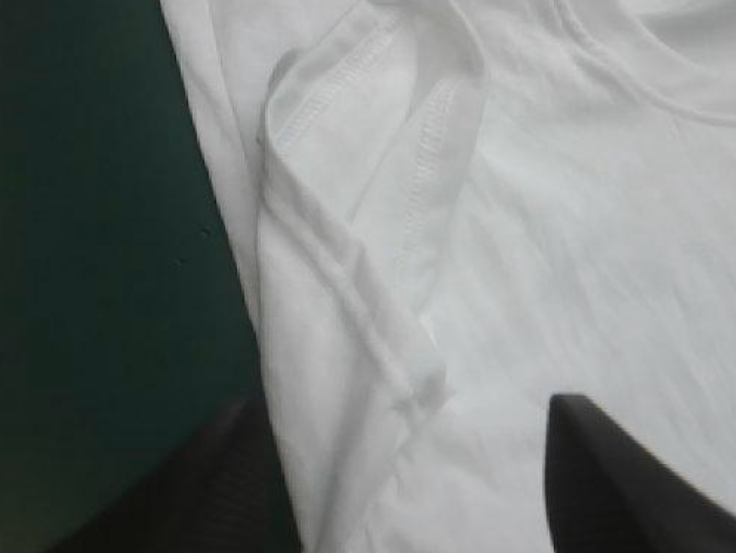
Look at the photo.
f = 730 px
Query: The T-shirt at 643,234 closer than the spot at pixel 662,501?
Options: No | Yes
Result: No
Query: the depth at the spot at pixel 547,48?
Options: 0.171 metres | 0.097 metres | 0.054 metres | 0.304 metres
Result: 0.304 metres
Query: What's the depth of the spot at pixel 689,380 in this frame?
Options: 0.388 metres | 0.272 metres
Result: 0.272 metres
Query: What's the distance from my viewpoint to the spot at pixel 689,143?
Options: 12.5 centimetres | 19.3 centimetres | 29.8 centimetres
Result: 29.8 centimetres
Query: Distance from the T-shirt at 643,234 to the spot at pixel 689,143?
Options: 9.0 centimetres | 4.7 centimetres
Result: 4.7 centimetres
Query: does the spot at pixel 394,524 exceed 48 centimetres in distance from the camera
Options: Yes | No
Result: No
